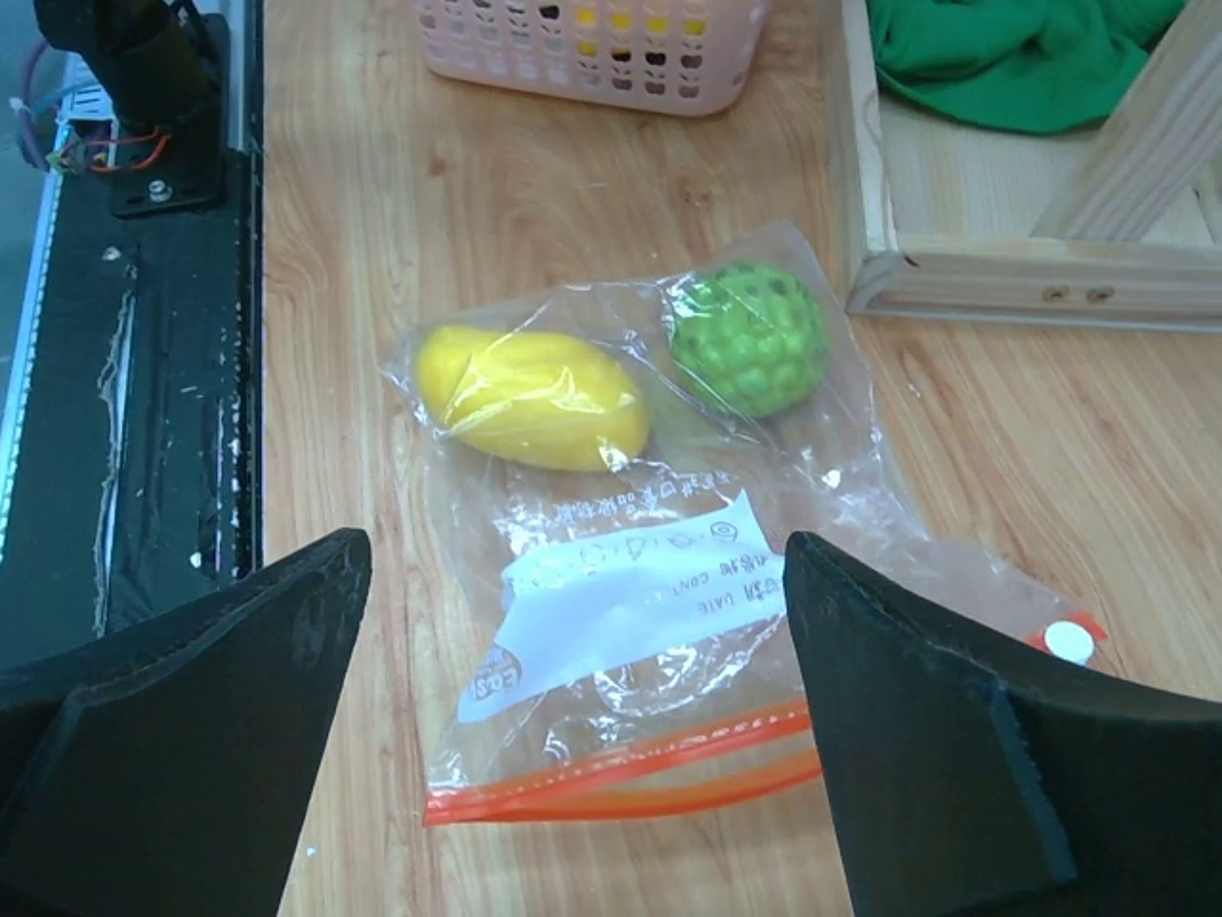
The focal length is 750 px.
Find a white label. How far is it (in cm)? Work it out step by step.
Pixel: (600, 602)
Endpoints: (495, 639), (767, 544)
Span in pixels = sqrt((767 - 495)^2 + (639 - 544)^2) = 288 px
Physical span: about 10.4 cm
Depth = focal length * physical span / span in pixels = 750 * 10.4 / 288 = 27.1 cm
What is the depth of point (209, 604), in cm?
10.3
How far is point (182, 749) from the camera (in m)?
0.085
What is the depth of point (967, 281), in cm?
39.5
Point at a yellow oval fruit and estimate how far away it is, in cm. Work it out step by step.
Pixel: (541, 400)
Endpoints: (418, 390), (645, 408)
Span in pixels = sqrt((645 - 418)^2 + (408 - 390)^2) = 228 px
Physical span: about 10.8 cm
Depth = focal length * physical span / span in pixels = 750 * 10.8 / 228 = 35.5 cm
